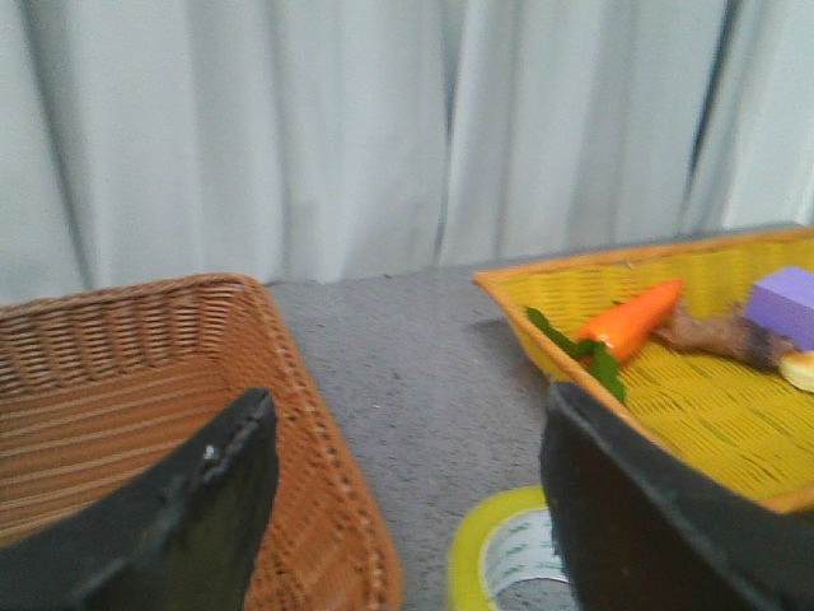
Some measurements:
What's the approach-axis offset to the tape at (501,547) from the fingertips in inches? 5.9
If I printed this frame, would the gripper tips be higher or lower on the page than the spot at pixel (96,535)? higher
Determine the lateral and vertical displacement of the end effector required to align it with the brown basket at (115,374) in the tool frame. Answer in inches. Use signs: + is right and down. [-8.3, 6.2]
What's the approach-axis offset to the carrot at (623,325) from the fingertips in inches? 13.9
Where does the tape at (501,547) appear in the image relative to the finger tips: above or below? below
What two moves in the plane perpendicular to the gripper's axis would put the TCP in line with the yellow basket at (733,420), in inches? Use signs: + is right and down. [9.4, 7.2]
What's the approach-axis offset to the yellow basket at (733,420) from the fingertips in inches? 11.4
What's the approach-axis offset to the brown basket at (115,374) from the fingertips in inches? 12.6
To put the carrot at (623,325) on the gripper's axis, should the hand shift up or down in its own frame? down
